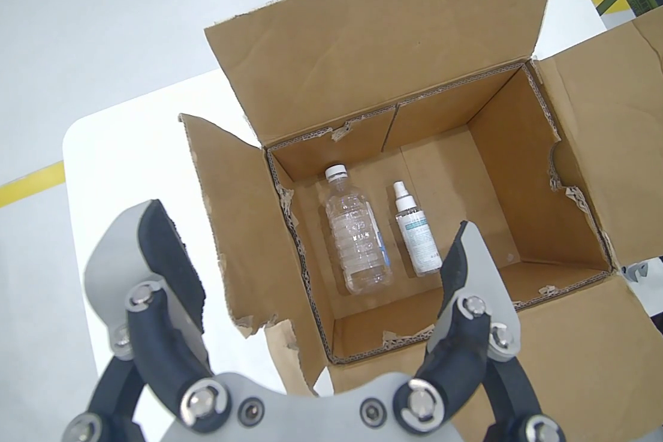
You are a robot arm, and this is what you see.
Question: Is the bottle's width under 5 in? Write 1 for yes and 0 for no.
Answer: 1

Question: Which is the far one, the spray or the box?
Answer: spray

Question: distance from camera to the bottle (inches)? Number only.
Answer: 15.4

